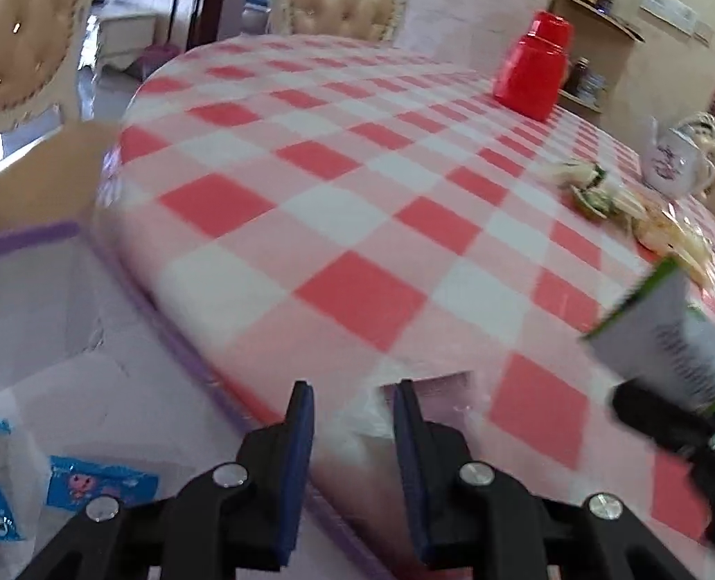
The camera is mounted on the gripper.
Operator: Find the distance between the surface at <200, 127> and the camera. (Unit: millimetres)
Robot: Roughly 331 millimetres
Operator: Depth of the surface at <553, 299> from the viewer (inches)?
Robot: Roughly 11.0 inches
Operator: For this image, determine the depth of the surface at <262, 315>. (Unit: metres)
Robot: Roughly 0.196 metres
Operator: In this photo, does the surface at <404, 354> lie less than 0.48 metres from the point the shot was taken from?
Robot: Yes
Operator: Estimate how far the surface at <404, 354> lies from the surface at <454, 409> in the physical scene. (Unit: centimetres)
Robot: Roughly 3.7 centimetres
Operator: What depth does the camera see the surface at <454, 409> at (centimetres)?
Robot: Roughly 18.1 centimetres
